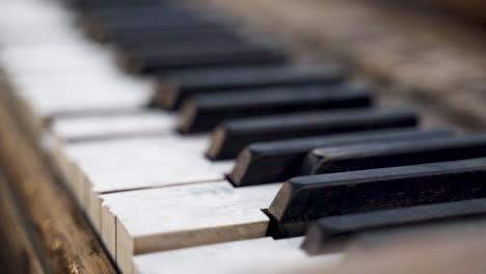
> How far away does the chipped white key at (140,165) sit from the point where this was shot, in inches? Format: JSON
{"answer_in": 13.9}
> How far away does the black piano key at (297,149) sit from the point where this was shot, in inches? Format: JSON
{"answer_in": 13.6}
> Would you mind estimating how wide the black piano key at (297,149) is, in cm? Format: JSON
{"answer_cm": 1.1}
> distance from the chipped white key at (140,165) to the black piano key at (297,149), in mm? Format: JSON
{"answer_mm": 53}
